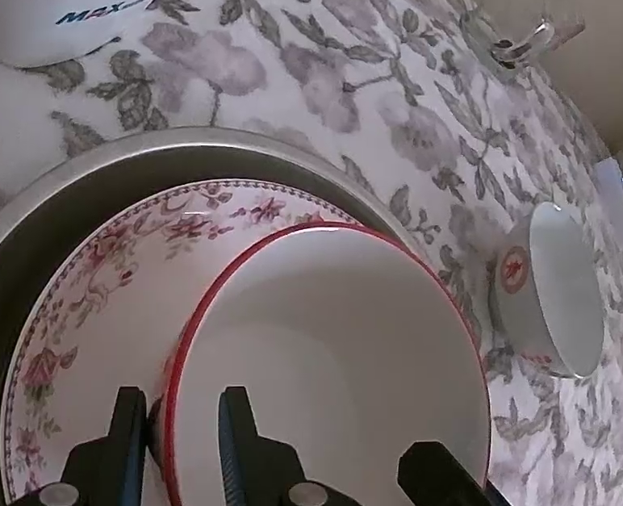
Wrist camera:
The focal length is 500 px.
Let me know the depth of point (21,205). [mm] 130
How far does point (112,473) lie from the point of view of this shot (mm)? 76
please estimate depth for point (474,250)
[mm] 323
